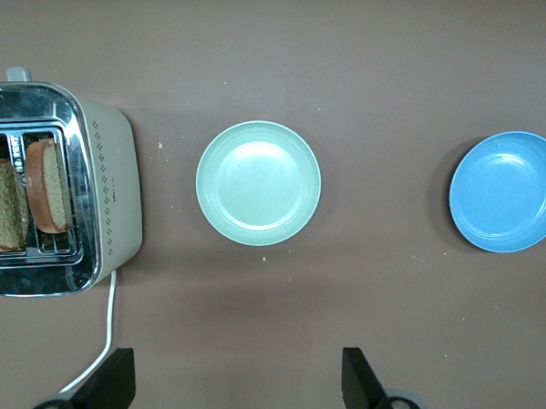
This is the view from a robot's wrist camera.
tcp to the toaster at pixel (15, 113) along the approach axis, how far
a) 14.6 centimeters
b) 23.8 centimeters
b) 23.8 centimeters
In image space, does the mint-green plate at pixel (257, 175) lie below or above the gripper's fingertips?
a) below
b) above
b) above
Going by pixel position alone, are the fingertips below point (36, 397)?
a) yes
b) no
b) no
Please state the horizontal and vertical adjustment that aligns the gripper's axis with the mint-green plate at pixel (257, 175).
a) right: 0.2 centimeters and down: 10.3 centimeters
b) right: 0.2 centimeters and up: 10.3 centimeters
b) right: 0.2 centimeters and up: 10.3 centimeters
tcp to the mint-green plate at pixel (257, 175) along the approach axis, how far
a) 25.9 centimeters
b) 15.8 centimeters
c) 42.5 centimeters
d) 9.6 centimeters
c) 42.5 centimeters
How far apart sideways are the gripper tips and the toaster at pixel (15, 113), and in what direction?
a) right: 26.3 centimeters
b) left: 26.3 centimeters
b) left: 26.3 centimeters
